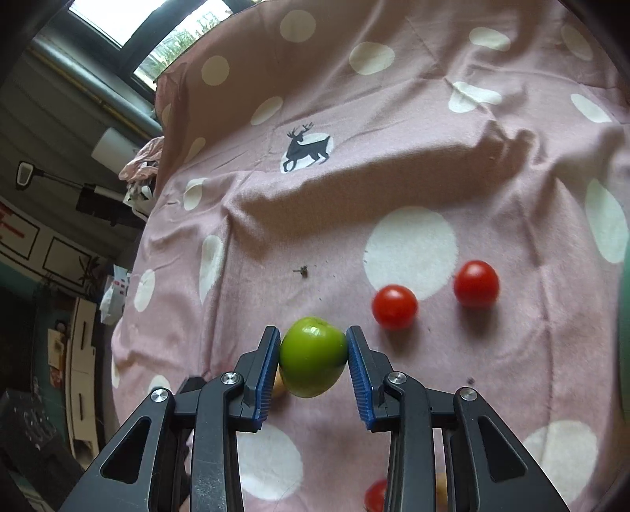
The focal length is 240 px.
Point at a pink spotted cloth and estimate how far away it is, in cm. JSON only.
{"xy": [469, 128], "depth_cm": 13.2}
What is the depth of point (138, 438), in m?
0.045
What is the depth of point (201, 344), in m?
0.177
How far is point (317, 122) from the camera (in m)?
0.263
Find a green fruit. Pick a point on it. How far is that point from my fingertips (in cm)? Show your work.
Where the fingertips would meet: pixel (316, 337), depth ≈ 12.9 cm
Green fruit: pixel (314, 349), depth ≈ 10.1 cm
Forward = object depth - fingertip depth = 10.1 - 12.9 = -2.8 cm
Right of the fingertips ≈ -0.1 cm
Down from the fingertips ≈ -0.3 cm
Straight-line distance = √(forward² + right² + down²) = √((-2.8)² + (-0.1)² + (-0.3)²) = 2.8 cm
